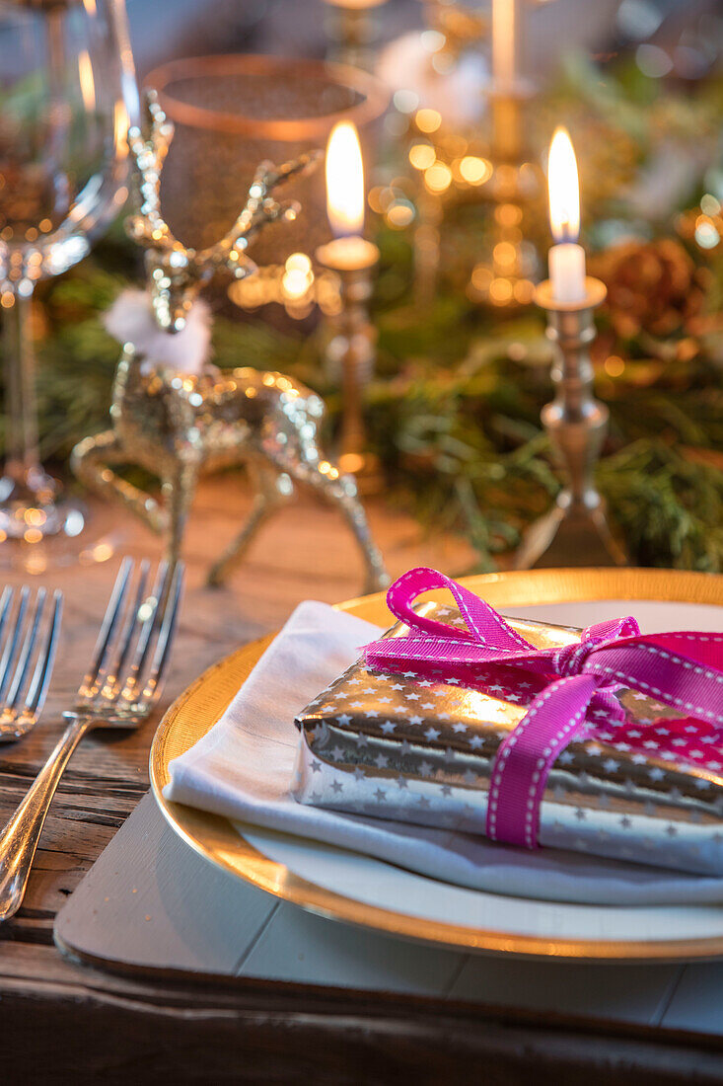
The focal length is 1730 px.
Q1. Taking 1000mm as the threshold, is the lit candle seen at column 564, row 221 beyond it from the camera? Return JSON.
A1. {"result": false}

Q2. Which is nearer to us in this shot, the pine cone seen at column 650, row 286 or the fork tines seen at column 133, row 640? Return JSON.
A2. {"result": "fork tines"}

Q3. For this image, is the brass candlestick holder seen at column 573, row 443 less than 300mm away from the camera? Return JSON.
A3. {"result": false}

